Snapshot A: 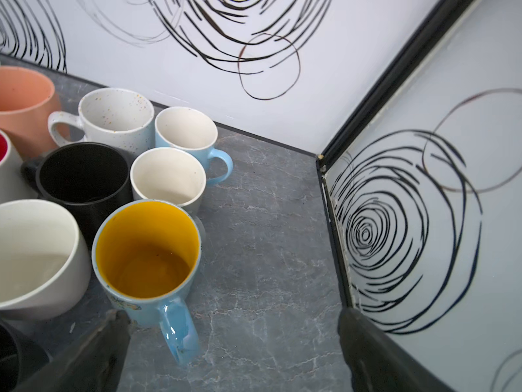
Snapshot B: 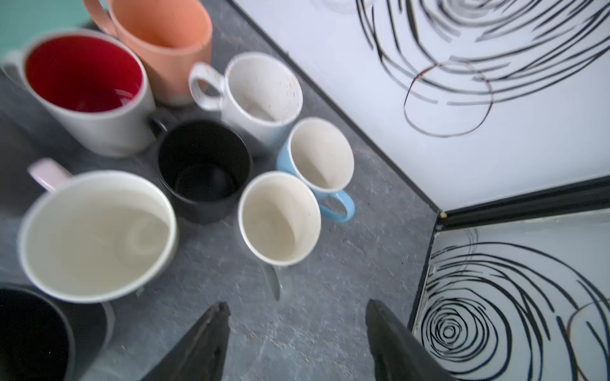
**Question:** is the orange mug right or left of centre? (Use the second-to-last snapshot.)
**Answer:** Left.

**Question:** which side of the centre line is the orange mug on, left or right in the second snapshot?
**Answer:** Left.

